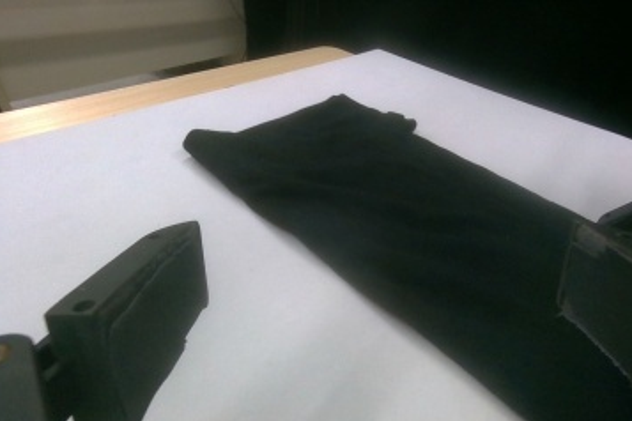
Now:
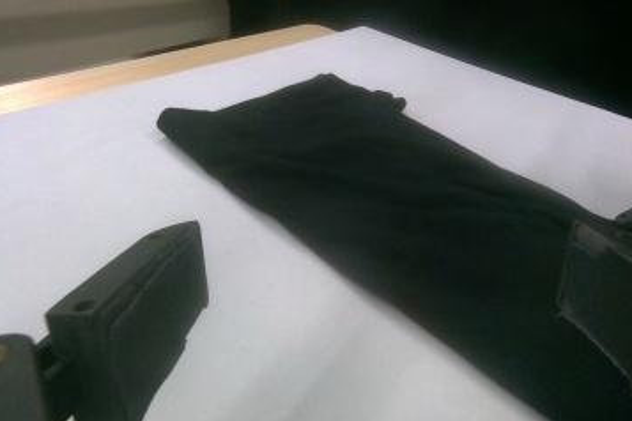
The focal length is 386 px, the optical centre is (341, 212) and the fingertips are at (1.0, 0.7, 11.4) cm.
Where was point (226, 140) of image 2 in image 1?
[248, 161]
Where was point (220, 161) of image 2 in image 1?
[243, 181]
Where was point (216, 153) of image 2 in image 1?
[239, 173]
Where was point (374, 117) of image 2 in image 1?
[386, 138]
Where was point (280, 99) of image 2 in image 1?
[298, 121]
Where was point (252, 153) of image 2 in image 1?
[272, 173]
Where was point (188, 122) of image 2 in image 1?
[213, 143]
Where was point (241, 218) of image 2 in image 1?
[264, 236]
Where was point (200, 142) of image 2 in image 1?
[224, 162]
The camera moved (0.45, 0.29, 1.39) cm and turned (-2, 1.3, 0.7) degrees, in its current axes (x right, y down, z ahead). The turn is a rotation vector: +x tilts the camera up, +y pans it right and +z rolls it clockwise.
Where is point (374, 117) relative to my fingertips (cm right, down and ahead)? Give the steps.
Same point in image 1: (386, 138)
Lens distortion: small
Without the rotation = (386, 138) rotated by (2, -1.3, -0.7) degrees = (376, 124)
Shift in y = 124 - 117 = 7 px, too small to triangulate
Depth ≈ 33.3 cm
Right of the camera = (x - centre x) × depth / focal length = (374 - 341) × 33.3 / 386 = 2.8 cm
Down from the camera = (y - centre y) × depth / focal length = (117 - 212) × 33.3 / 386 = -8.2 cm
Offset = (right, down, depth) - fingertips = (2.8, -8.2, 33.3) - (1.0, 0.7, 11.4) = (1.8, -8.9, 21.9) cm
Would the fingertips close on that exact spot? no
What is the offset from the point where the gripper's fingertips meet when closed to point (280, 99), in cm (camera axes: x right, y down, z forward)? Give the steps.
Same point in image 1: (298, 121)
Lens distortion: small
Without the rotation = (298, 121) rotated by (2, -1.3, -0.7) degrees = (287, 107)
Shift in y = 107 - 99 = 8 px, too small to triangulate
Depth ≈ 33.7 cm
Right of the camera = (x - centre x) × depth / focal length = (280 - 341) × 33.7 / 386 = -5.3 cm
Down from the camera = (y - centre y) × depth / focal length = (99 - 212) × 33.7 / 386 = -9.9 cm
Offset = (right, down, depth) - fingertips = (-5.3, -9.9, 33.7) - (1.0, 0.7, 11.4) = (-6.3, -10.6, 22.3) cm
Would the fingertips close on that exact spot? no
